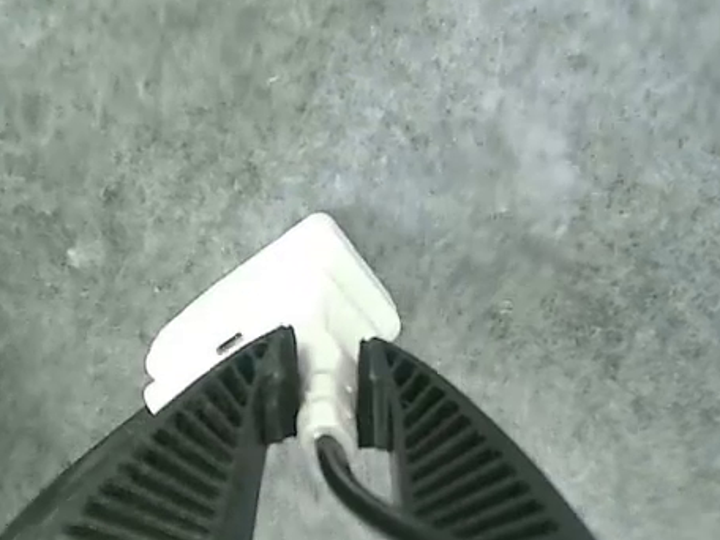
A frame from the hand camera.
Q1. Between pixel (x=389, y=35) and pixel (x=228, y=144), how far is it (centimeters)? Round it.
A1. 4

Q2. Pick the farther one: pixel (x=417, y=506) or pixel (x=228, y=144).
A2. pixel (x=228, y=144)

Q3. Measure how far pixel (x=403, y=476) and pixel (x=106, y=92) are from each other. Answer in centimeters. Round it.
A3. 9

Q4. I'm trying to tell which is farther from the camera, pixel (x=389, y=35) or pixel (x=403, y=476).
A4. pixel (x=389, y=35)

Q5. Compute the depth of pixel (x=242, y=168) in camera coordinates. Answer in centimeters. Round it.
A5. 14

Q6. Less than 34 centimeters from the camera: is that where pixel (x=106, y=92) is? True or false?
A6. True.

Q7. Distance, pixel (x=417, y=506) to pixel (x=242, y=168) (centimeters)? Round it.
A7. 7

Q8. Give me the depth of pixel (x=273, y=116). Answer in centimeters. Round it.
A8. 14

